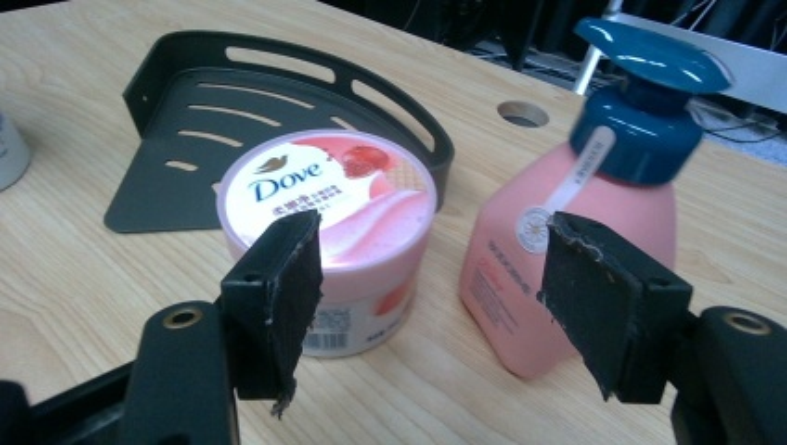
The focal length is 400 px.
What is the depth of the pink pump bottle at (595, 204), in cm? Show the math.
Physical size ≈ 6.2 cm
Edges: (525, 168), (675, 246)
Size in pixels = √((675 − 525)² + (246 − 168)²) = 169 px
Distance from the camera = focal length × physical size / size in pixels = 400 × 6.2 / 169 = 14.7 cm
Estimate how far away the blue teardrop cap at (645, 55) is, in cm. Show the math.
Physical size ≈ 4.6 cm
Edges: (576, 32), (729, 83)
Size in pixels = √((729 − 576)² + (83 − 32)²) = 161 px
Distance from the camera = focal length × physical size / size in pixels = 400 × 4.6 / 161 = 11.4 cm
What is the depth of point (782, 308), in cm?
24.3
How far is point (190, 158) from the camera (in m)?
0.296
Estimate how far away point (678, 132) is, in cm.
12.2
